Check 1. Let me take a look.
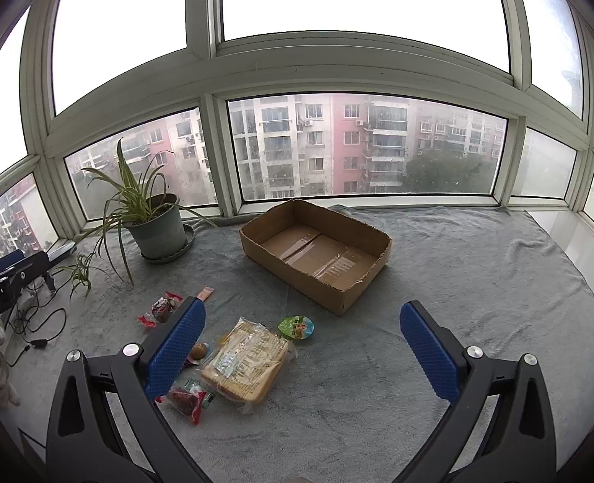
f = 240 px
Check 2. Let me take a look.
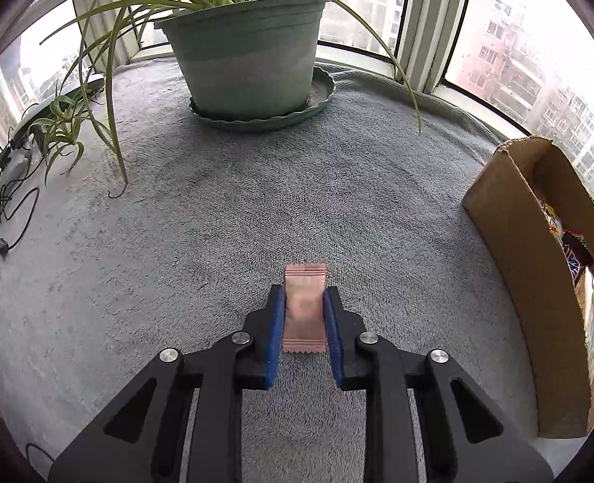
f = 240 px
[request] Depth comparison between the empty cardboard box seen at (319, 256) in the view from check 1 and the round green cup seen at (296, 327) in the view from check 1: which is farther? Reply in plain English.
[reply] The empty cardboard box, it's more distant.
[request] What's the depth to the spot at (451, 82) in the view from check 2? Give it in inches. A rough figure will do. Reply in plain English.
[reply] Depth: 8 inches.
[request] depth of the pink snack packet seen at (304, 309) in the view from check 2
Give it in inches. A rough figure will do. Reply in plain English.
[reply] Close to 5 inches.
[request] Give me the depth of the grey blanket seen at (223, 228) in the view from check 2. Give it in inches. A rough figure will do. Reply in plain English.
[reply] Around 6 inches.
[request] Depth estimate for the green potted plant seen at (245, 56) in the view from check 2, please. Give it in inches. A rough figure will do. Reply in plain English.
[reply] Around 5 inches.
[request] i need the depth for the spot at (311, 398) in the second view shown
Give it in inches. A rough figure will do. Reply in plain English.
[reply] Estimated at 4 inches.
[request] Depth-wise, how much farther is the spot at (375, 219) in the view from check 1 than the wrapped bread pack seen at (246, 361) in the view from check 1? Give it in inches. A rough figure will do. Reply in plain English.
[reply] 12 inches.
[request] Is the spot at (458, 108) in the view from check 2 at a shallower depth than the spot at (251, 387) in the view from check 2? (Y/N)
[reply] N.
